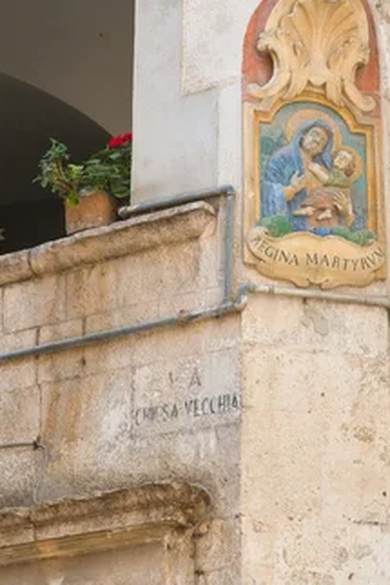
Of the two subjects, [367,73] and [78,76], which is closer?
[367,73]

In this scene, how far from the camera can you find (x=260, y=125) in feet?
25.4

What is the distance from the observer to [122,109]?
12.6m

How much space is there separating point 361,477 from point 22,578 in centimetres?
147

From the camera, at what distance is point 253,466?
709cm

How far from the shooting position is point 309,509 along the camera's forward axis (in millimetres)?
7112

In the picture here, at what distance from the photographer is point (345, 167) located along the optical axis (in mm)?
7701

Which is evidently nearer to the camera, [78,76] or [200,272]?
[200,272]

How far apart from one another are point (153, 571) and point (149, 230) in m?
1.44

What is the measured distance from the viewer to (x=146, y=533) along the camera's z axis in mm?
7127

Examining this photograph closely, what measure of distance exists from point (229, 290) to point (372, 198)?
79 cm

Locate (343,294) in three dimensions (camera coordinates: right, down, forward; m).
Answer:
(0.62, 0.01, 7.46)

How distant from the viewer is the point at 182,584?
7.08 m

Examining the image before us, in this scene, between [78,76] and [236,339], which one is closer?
[236,339]

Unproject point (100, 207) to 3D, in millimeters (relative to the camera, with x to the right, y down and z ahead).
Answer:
(-426, -385, 8135)

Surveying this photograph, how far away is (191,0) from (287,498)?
2395 millimetres

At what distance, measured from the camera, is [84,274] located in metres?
7.85

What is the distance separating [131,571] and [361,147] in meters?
2.07

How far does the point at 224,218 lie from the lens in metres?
7.54

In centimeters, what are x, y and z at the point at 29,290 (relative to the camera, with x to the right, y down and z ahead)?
(-73, -1, 800)

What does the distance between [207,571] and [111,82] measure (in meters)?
6.07
